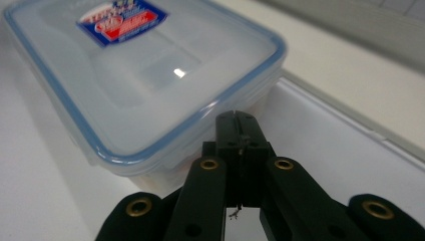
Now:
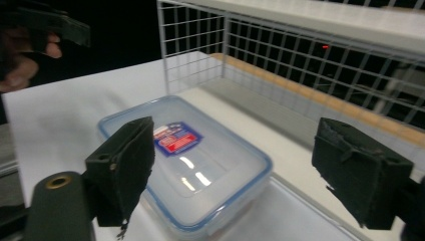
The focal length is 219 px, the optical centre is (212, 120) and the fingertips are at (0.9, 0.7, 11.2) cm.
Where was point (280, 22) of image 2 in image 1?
out of view
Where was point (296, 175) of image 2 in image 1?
[320, 73]
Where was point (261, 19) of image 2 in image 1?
out of view
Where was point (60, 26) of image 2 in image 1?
out of view
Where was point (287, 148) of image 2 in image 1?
[308, 37]
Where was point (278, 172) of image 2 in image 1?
[292, 69]
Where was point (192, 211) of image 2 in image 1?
[136, 130]
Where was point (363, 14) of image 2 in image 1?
out of view
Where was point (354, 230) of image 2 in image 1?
[407, 144]
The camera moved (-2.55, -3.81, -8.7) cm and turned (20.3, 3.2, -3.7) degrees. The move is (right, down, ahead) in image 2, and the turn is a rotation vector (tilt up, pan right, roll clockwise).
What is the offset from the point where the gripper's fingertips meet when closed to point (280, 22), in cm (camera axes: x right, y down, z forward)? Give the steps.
In image 1: out of view, so can't triangulate
Depth by eye ≈ 22.1 cm
Right of the camera = (x - centre x) · depth / focal length = (280 - 212) · 22.1 / 219 = 6.9 cm
Down from the camera = (y - centre y) · depth / focal length = (22 - 120) · 22.1 / 219 = -9.9 cm
From the fingertips = (right, down, depth) - fingertips = (6.9, -9.9, 22.1) - (0.9, 0.7, 11.2) = (6.0, -10.6, 10.9) cm
Between the fingers? no
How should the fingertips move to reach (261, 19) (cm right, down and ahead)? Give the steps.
In image 1: out of view, so can't triangulate
Depth by eye ≈ 23.4 cm
Right of the camera = (x - centre x) · depth / focal length = (261 - 212) · 23.4 / 219 = 5.2 cm
Down from the camera = (y - centre y) · depth / focal length = (19 - 120) · 23.4 / 219 = -10.8 cm
From the fingertips = (right, down, depth) - fingertips = (5.2, -10.8, 23.4) - (0.9, 0.7, 11.2) = (4.3, -11.5, 12.2) cm
Between the fingers? no
